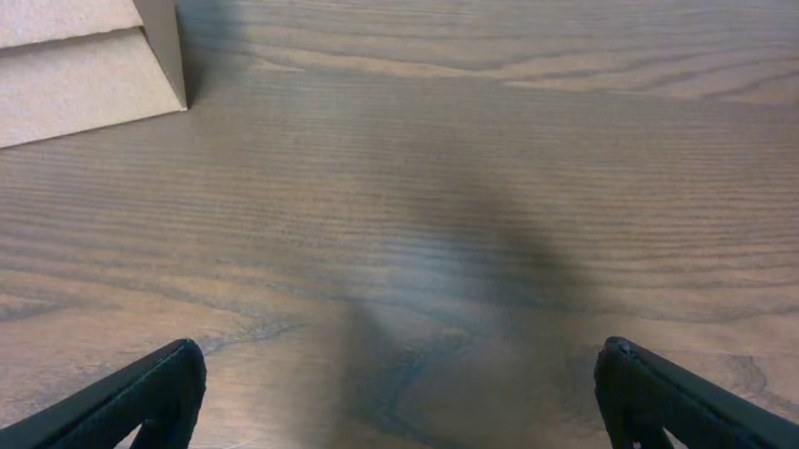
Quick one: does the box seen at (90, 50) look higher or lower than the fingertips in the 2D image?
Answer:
The box seen at (90, 50) is higher in the 2D image.
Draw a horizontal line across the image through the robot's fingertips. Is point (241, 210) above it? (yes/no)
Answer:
Yes.
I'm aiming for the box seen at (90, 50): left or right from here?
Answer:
Left, as far as I can tell.
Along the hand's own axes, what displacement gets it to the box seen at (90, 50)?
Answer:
It's 6.4in to the left, 2.6in up and 6.2in forward.
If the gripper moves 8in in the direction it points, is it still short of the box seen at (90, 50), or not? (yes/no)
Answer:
No
